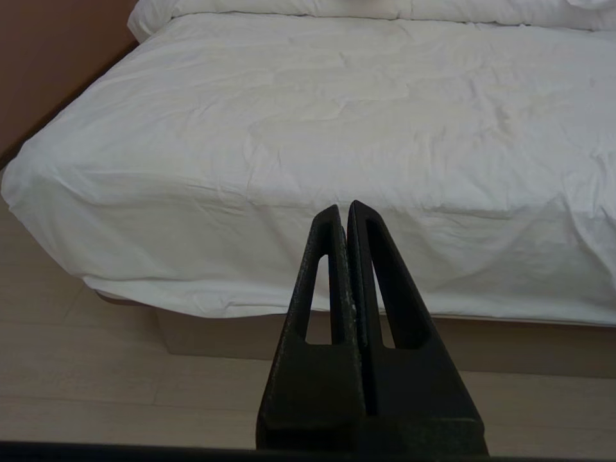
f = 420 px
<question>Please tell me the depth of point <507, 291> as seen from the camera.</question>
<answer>Roughly 0.724 meters</answer>
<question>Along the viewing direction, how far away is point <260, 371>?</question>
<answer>Roughly 0.999 meters</answer>
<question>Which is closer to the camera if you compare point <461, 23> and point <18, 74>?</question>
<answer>Point <461, 23></answer>
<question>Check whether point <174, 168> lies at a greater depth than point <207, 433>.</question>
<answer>No</answer>
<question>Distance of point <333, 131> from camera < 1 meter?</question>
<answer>Yes</answer>
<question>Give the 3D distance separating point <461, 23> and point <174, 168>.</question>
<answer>Roughly 1.133 meters</answer>
